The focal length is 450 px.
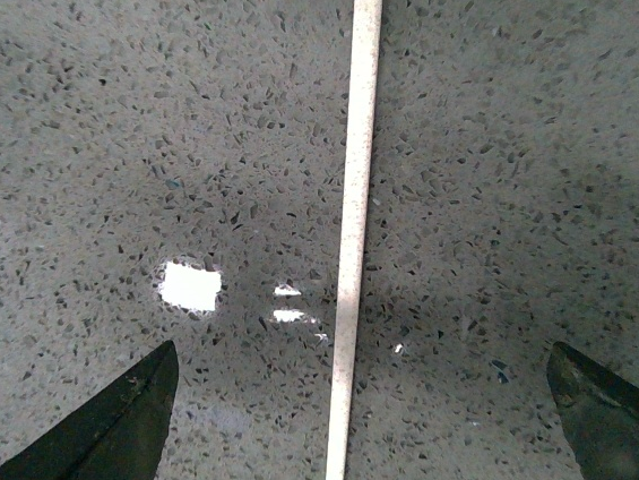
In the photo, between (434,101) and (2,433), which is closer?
(434,101)

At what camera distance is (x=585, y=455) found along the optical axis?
3.43 inches

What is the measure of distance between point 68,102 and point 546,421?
16.4cm

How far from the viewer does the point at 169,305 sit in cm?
13.2

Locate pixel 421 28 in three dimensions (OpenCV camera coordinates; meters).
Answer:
(0.026, -0.054, 0.117)

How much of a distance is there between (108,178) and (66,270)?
0.031m

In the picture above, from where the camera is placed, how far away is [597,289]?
0.400 ft

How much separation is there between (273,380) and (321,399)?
0.051ft

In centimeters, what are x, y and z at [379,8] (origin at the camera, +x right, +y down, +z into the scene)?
(1.5, -5.9, 11.5)

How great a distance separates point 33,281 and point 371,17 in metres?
0.123

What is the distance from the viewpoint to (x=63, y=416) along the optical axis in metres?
0.140

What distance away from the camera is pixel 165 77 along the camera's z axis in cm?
12.3

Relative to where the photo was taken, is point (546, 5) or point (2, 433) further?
point (2, 433)

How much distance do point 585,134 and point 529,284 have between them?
0.042 metres

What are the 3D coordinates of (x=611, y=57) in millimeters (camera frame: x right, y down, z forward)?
(73, -46, 114)

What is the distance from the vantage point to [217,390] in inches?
5.30

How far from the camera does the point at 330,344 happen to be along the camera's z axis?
13.0 centimetres

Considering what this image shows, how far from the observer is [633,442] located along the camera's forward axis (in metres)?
0.076

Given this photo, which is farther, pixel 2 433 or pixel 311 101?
pixel 2 433

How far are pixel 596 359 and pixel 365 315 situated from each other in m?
0.066

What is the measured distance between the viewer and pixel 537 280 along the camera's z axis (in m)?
0.123
